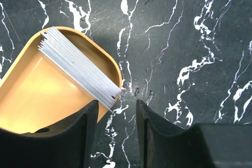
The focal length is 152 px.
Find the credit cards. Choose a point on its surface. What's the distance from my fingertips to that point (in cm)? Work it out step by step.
Where the fingertips would meet: pixel (116, 103), depth ≈ 14.9 cm
Credit cards: pixel (80, 66), depth ≈ 14.1 cm
Forward = object depth − fingertip depth = 14.1 − 14.9 = -0.8 cm
Right of the fingertips ≈ -3.3 cm
Down from the fingertips ≈ -3.5 cm
Distance = √(forward² + right² + down²) = √((-0.8)² + (-3.3)² + (-3.5)²) = 4.9 cm
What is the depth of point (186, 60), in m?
0.21
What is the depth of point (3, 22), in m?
0.17
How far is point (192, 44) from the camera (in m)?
0.21
